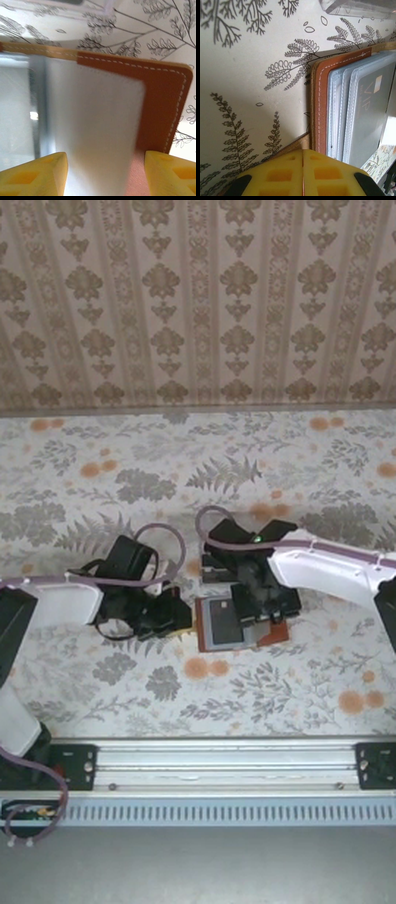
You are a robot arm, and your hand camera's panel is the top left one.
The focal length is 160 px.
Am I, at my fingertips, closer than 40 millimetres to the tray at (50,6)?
no
